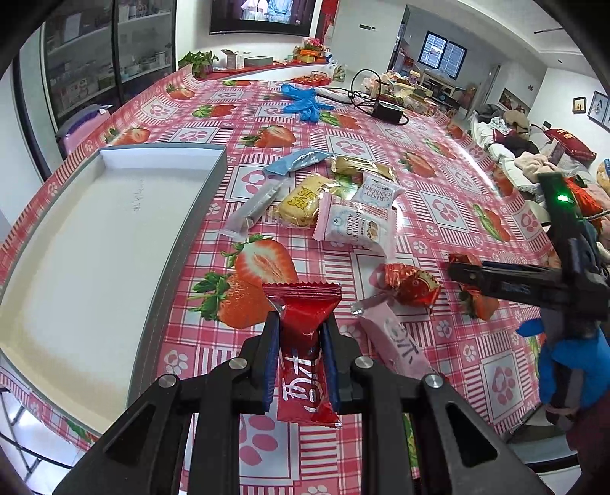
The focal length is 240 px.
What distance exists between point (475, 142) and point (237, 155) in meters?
0.575

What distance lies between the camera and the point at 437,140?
1.514ft

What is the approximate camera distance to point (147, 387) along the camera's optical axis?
110mm

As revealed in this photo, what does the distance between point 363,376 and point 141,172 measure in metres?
0.313

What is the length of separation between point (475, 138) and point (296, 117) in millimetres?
2933

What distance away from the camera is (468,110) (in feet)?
12.777

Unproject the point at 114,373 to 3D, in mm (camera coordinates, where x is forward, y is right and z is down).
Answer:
(114, -133, 82)

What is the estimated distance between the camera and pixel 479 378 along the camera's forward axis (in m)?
0.150

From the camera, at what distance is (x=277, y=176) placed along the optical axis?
0.253 metres

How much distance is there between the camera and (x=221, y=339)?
151 mm

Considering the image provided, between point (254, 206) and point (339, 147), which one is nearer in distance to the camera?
point (254, 206)

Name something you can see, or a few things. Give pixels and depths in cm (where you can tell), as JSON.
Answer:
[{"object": "pink bar", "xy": [396, 342], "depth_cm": 15.0}, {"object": "red-gold candy", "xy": [410, 283], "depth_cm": 17.3}, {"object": "white box", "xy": [95, 247]}, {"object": "red snack bar", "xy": [305, 342], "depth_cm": 10.7}]

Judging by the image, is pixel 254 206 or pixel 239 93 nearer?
pixel 254 206

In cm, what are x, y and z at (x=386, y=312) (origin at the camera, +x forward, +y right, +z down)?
(16.4, 6.5, 3.9)

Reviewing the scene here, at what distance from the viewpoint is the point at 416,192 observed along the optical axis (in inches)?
11.47

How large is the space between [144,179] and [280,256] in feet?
0.645

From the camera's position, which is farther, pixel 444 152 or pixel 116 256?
pixel 444 152

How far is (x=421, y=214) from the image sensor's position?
0.262m
